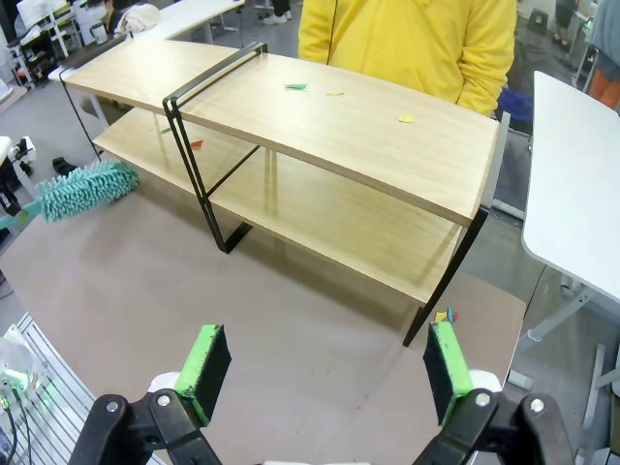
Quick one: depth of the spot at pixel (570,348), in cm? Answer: The spot at pixel (570,348) has a depth from the camera of 123.7 cm.
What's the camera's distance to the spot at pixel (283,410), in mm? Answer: Measured from the camera, the spot at pixel (283,410) is 516 mm away.
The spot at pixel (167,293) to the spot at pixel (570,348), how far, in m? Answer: Taking depth into account, the spot at pixel (167,293) and the spot at pixel (570,348) are 1.634 m apart.
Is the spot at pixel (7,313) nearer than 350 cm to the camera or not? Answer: yes
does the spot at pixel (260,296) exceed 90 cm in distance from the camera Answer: no
